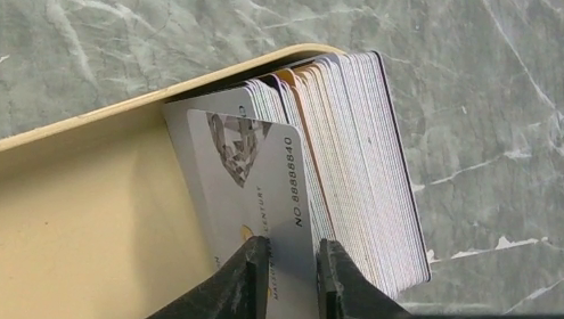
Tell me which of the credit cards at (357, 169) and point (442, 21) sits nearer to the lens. The credit cards at (357, 169).
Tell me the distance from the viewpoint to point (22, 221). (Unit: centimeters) About 15.7 centimeters.
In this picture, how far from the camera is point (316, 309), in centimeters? About 14.0 centimeters.
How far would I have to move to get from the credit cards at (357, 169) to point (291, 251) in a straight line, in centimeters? About 3.3 centimeters.
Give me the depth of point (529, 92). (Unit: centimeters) About 32.5 centimeters.
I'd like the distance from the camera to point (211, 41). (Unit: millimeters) About 198 millimeters.
